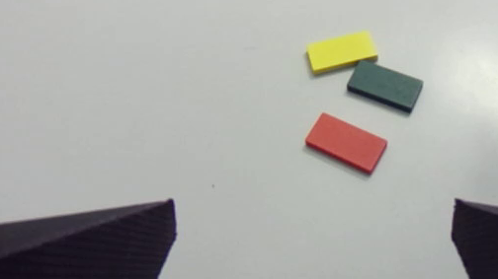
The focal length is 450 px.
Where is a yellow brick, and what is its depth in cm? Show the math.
Location: (341, 51)
Opposite edges: (309, 59), (373, 43)
Size in pixels = √((373 - 309)² + (59 - 43)²) = 66 px
Physical size ≈ 4.2 cm
Depth = focal length × physical size / size in pixels = 450 × 4.2 / 66 = 28.6 cm
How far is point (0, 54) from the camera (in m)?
0.34
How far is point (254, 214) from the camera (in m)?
0.24
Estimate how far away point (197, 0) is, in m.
0.34
